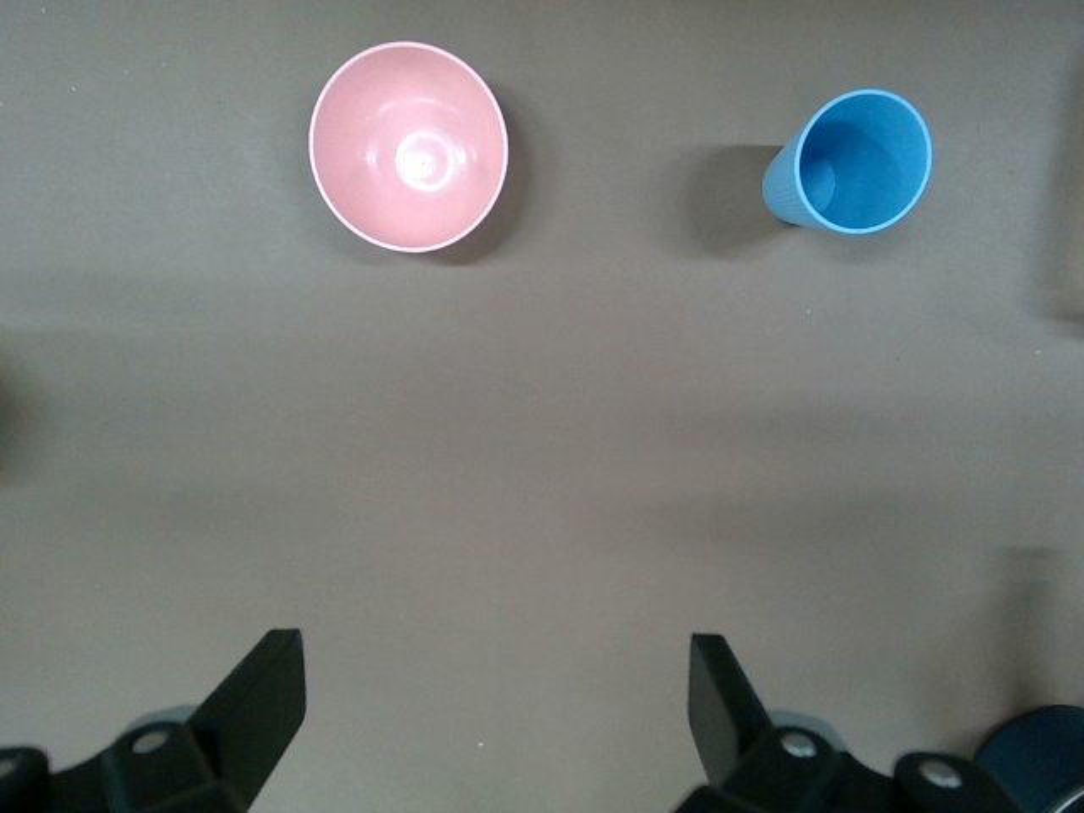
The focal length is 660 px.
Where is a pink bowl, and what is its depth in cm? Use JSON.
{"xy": [409, 136], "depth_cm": 48.0}
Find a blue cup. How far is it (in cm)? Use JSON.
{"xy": [852, 173], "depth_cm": 46.9}
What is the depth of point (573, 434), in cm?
53.6
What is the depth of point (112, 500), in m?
0.55
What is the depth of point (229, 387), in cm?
53.1
